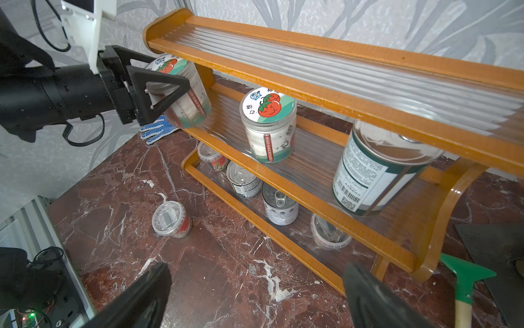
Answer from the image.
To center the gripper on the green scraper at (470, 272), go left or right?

right

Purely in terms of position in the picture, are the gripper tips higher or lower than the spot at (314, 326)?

higher

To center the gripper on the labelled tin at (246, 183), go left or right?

left

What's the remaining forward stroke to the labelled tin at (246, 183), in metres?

0.270 metres

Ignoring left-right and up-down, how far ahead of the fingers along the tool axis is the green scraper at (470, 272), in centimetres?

12.9 centimetres

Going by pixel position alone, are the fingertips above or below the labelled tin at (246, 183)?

below

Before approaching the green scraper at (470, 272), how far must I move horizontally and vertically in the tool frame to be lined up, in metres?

0.337 metres right, then 0.182 metres down

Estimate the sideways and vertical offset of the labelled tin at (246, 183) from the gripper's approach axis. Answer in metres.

0.023 metres left, then 0.119 metres down

